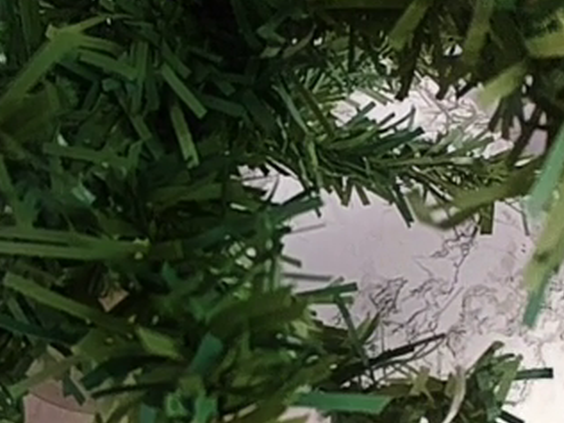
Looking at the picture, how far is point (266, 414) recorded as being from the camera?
61mm

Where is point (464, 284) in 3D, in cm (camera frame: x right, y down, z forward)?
(13.2, 5.1, 41.7)

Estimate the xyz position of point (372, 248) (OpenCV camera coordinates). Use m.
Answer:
(0.059, 0.024, 0.394)

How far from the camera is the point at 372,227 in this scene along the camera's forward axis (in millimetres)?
407

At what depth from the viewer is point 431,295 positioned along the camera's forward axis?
39.2 centimetres

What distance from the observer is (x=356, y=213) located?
1.344ft

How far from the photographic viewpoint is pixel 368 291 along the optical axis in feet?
1.207

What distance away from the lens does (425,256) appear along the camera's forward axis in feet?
1.366

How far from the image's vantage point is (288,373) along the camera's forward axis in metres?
0.062

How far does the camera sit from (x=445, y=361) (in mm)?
360

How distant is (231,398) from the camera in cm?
6.1
